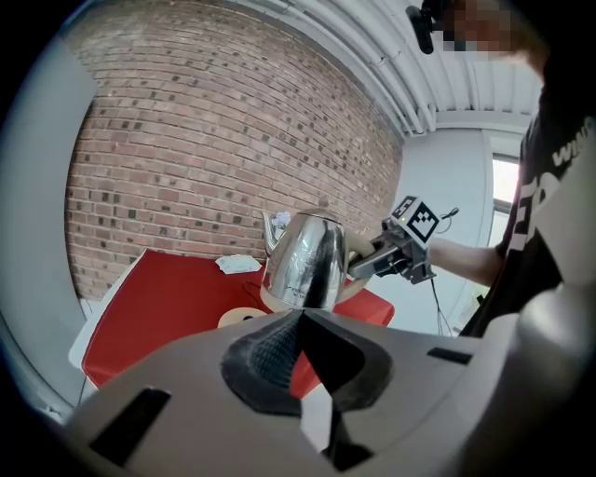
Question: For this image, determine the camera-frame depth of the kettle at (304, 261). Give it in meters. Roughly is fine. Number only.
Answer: 0.21

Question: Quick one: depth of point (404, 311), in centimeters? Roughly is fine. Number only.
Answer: 129

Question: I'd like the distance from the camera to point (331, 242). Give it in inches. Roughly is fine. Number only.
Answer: 9

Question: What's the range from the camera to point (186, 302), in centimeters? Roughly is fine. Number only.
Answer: 34

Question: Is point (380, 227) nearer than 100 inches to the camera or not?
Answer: yes

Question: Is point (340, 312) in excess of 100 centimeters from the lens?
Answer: no

